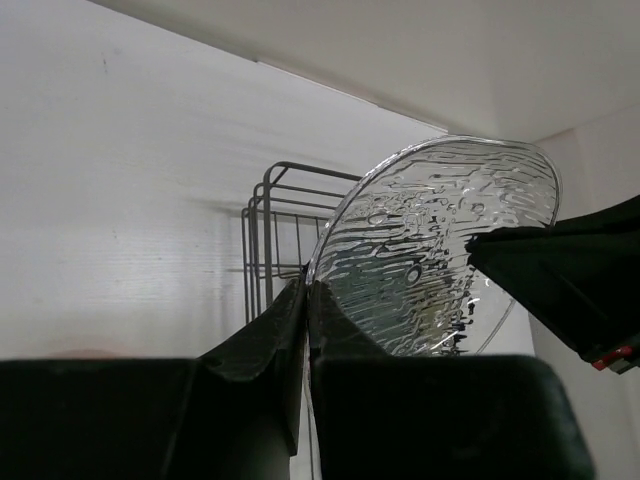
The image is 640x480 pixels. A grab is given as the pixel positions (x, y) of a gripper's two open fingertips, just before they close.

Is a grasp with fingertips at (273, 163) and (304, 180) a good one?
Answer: No

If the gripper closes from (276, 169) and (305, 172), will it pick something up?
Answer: No

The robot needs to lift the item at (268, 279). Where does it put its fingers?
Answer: [[259, 164], [281, 190]]

